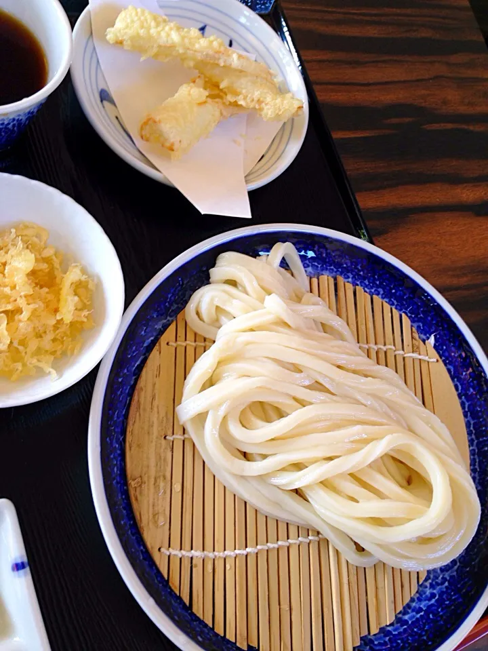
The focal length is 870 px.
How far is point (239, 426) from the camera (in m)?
0.47
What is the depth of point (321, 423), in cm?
47.3
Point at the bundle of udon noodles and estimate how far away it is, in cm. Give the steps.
Location: (320, 422)
Edges: (198, 291), (448, 560)
Span in pixels = sqrt((448 - 198)^2 + (560 - 291)^2) = 367 px
Real span ≈ 20.0 cm
Depth = focal length * real span / span in pixels = 870 * 20.0 / 367 = 47.4 cm
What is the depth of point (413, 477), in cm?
49.2
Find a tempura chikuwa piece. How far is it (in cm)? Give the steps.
Location: (207, 61)
Edges: (117, 17), (300, 110)
Span in pixels = sqrt((300 - 117)^2 + (110 - 17)^2) = 205 px
Real span ≈ 12.5 cm
Depth = focal length * real span / span in pixels = 870 * 12.5 / 205 = 53.0 cm
